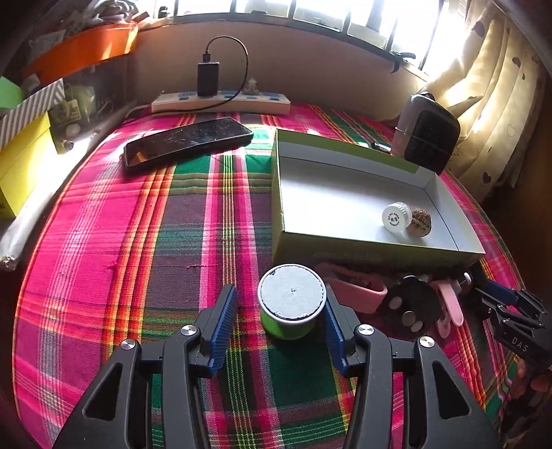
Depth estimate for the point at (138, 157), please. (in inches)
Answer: Somewhere near 7.4 inches.
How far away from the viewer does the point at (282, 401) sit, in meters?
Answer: Close to 0.090 meters.
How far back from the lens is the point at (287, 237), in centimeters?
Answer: It's 12.2 centimeters away.
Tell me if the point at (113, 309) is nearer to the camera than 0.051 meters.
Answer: no
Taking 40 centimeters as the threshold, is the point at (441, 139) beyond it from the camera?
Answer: no
